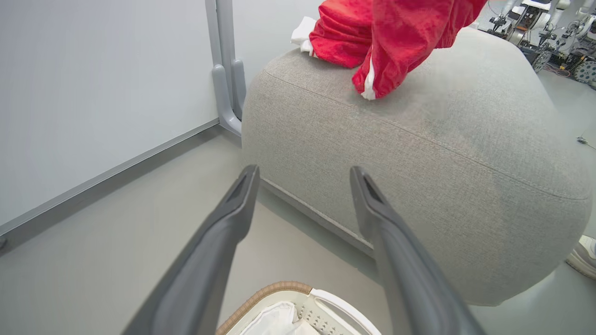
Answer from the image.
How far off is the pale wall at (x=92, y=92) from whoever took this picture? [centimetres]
The estimated depth of the pale wall at (x=92, y=92) from the camera is 41.4 centimetres.

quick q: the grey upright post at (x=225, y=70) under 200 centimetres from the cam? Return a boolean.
true

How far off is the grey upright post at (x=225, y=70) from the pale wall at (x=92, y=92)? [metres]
distance from the pale wall at (x=92, y=92) to the grey upright post at (x=225, y=70) is roughly 0.309 metres

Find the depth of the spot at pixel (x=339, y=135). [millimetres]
The spot at pixel (x=339, y=135) is at a depth of 333 millimetres.

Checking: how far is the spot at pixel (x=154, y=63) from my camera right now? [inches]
From the viewpoint of this photo, the spot at pixel (x=154, y=63) is 18.9 inches away.

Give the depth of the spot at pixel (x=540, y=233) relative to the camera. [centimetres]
The camera sees the spot at pixel (x=540, y=233) at a depth of 24.7 centimetres.

